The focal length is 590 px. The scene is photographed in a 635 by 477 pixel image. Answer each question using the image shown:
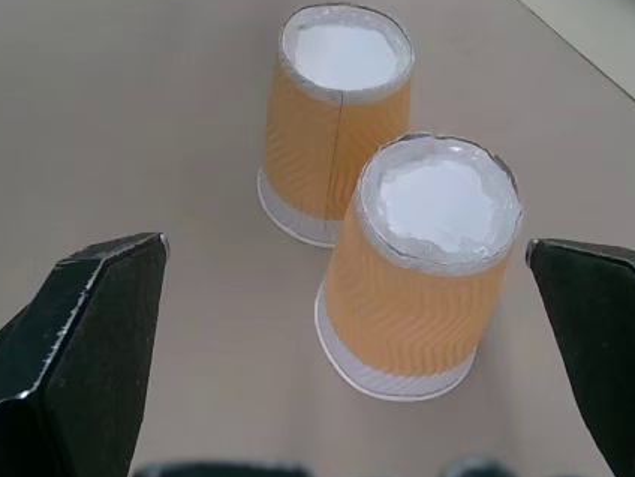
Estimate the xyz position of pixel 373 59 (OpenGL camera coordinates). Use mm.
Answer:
(21, 68, -224)

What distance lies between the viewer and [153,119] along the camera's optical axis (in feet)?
1.064

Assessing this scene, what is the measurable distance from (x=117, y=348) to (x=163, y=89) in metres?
0.288

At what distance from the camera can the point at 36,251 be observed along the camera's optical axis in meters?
0.272

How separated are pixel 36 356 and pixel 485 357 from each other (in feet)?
0.752

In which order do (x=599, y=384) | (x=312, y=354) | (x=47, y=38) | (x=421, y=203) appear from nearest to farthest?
1. (x=599, y=384)
2. (x=421, y=203)
3. (x=312, y=354)
4. (x=47, y=38)

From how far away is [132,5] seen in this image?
1.253 ft

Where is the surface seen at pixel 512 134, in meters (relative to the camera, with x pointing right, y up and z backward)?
(0.114, 0.061, -0.344)

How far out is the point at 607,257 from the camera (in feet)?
0.265

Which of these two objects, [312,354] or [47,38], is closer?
[312,354]

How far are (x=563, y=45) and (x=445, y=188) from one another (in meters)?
0.271

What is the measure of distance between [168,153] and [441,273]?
18.5cm

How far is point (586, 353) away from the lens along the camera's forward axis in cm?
8.6

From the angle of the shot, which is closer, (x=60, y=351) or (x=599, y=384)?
(x=60, y=351)

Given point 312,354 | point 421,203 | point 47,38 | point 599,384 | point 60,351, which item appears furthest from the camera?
point 47,38

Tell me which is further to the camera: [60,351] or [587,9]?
[587,9]

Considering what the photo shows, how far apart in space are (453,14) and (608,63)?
0.108m

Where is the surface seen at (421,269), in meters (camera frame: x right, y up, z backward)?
(0.031, -0.009, -0.178)

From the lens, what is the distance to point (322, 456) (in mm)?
232

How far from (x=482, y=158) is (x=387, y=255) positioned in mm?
49

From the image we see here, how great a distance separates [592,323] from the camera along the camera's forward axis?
84 mm

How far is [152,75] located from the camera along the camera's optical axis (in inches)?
13.56

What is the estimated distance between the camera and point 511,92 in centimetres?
36.6
